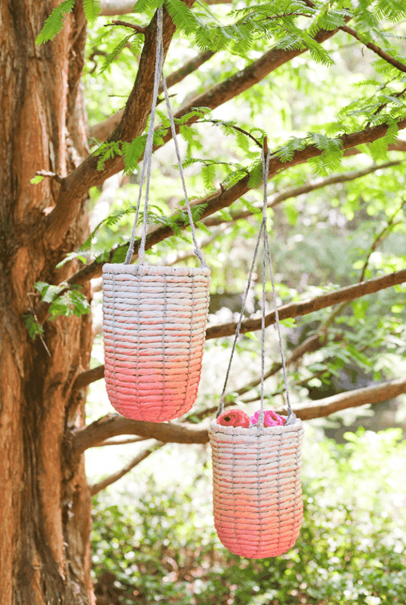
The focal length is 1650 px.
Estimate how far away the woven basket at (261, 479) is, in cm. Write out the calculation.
Endpoints: (255, 426), (255, 558)
Real size ≈ 24.0 cm
Apparent size = 558 − 426 = 132 px
Distance from the camera = focal length × real size / apparent size = 1650 × 24.0 / 132 = 300.0 cm
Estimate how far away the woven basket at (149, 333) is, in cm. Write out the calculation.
Endpoints: (157, 265), (157, 421)
Real size ≈ 27.3 cm
Apparent size = 421 − 265 = 156 px
Distance from the camera = focal length × real size / apparent size = 1650 × 27.3 / 156 = 288.8 cm
